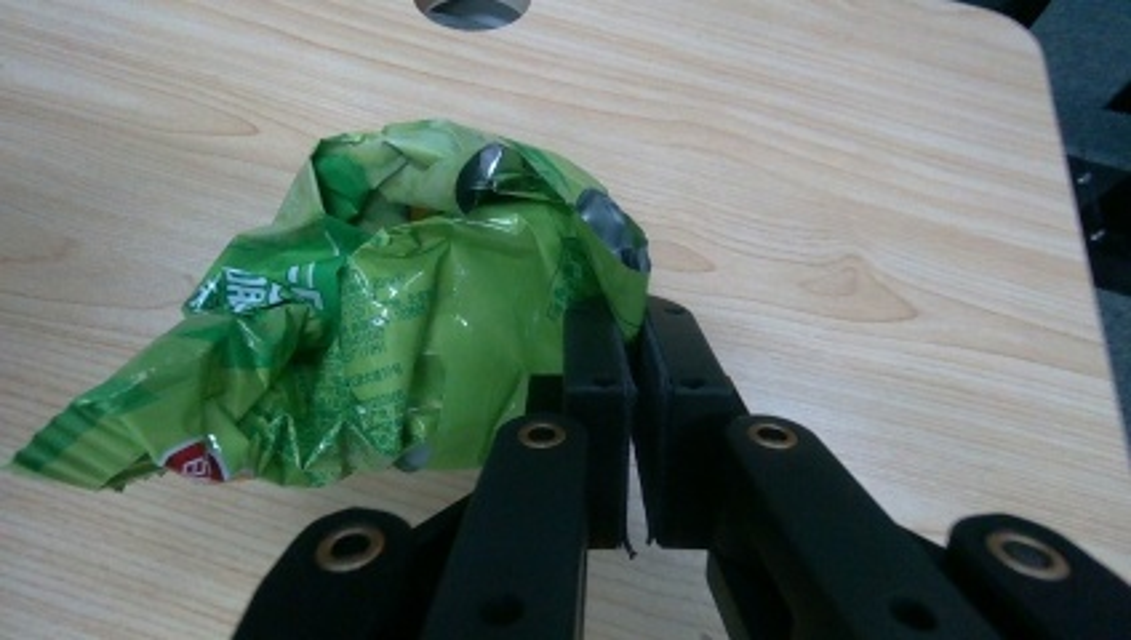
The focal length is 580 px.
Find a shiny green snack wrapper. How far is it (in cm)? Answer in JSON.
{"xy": [356, 350], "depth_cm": 9.5}
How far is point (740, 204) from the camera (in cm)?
20.5
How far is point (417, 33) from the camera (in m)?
0.23
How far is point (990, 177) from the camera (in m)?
0.22
